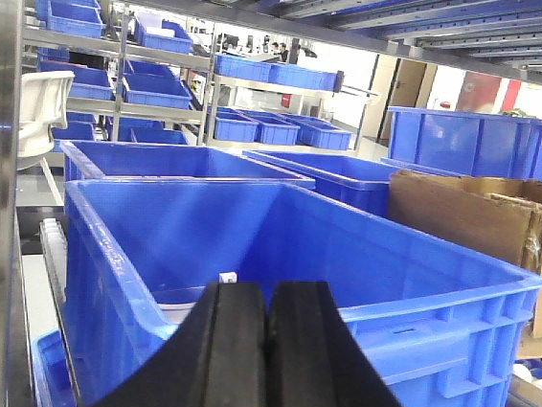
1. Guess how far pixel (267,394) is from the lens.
84 millimeters
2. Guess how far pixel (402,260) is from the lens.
518 millimeters
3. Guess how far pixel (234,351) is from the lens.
92 millimeters
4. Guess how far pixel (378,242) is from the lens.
548 millimeters
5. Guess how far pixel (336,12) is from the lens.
1080 millimeters
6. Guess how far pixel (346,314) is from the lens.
298 millimeters
